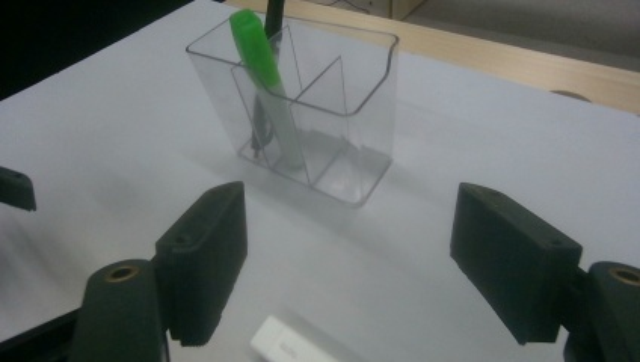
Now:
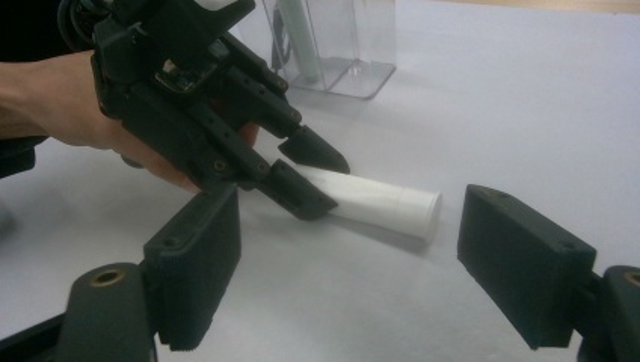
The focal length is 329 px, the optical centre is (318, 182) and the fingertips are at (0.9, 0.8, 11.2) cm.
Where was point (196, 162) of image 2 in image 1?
out of view
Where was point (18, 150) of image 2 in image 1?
out of view
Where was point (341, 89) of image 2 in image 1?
[328, 188]
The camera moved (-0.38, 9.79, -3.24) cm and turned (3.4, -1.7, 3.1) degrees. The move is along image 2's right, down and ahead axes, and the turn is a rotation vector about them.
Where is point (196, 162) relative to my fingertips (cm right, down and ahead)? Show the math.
In image 1: out of view, so can't triangulate
Depth by eye ≈ 15.4 cm
Right of the camera = (x - centre x) * depth / focal length = (196 - 318) * 15.4 / 329 = -5.7 cm
Down from the camera = (y - centre y) * depth / focal length = (162 - 182) * 15.4 / 329 = -0.9 cm
Offset = (right, down, depth) - fingertips = (-5.7, -0.9, 15.4) - (0.9, 0.8, 11.2) = (-6.6, -1.7, 4.2) cm
Between the fingers? no
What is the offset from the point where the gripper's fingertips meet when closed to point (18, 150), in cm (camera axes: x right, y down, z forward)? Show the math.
In image 1: out of view, so can't triangulate
Depth by eye ≈ 20.8 cm
Right of the camera ≈ -19.2 cm
Down from the camera ≈ -2.1 cm
Offset = (right, down, depth) - fingertips = (-19.2, -2.1, 20.8) - (0.9, 0.8, 11.2) = (-20.1, -2.9, 9.6) cm
Between the fingers? no
